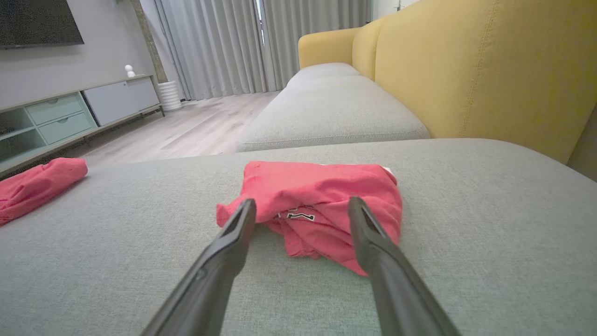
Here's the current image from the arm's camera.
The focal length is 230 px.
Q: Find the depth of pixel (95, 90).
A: 1953mm.
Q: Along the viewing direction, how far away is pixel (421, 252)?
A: 206mm.
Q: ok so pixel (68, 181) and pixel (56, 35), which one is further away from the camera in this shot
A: Pixel (56, 35).
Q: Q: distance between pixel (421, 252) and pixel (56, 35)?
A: 3118mm.
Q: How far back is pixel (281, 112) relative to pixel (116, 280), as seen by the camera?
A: 556mm.
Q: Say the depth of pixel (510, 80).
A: 460mm.
